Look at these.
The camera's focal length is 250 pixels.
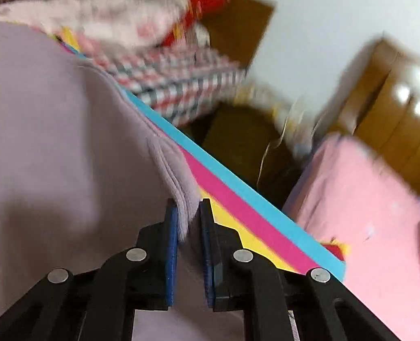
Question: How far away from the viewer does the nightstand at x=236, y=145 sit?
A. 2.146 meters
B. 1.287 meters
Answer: B. 1.287 meters

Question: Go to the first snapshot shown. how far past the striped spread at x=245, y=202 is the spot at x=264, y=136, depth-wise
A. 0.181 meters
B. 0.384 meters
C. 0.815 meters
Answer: C. 0.815 meters

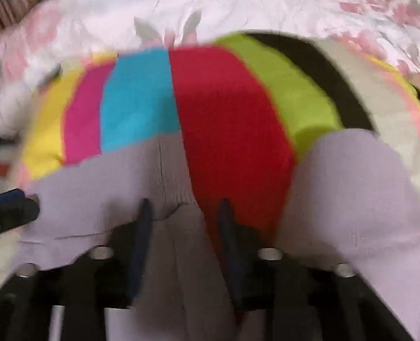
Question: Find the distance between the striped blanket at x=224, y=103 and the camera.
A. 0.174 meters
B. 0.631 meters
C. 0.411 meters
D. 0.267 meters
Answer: A. 0.174 meters

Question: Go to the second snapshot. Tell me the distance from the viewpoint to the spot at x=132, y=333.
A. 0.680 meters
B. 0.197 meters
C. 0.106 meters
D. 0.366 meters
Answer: C. 0.106 meters

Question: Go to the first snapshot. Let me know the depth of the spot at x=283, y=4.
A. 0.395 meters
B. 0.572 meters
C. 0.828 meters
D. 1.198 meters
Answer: D. 1.198 meters

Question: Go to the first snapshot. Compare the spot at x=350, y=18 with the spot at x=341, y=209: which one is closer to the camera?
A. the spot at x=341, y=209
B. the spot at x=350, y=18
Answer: A. the spot at x=341, y=209

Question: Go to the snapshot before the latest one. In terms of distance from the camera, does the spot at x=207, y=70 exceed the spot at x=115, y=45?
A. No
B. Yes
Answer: B. Yes

